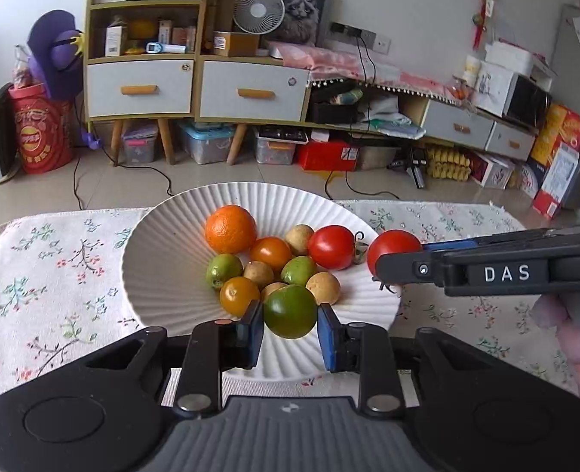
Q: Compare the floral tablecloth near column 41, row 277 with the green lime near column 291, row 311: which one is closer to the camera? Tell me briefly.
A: That would be the green lime.
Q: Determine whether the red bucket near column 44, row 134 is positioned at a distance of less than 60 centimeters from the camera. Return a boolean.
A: False
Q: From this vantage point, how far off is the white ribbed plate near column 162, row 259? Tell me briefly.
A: Close to 22.9 centimeters.
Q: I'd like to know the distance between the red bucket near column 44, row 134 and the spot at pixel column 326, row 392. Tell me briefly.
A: That's roughly 121.7 centimeters.
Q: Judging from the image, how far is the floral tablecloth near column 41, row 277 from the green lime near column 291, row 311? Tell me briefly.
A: 23.3 centimeters
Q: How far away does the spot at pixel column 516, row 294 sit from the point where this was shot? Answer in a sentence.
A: The spot at pixel column 516, row 294 sits about 10.2 centimeters away.
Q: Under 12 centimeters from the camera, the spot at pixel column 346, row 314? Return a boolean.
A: False
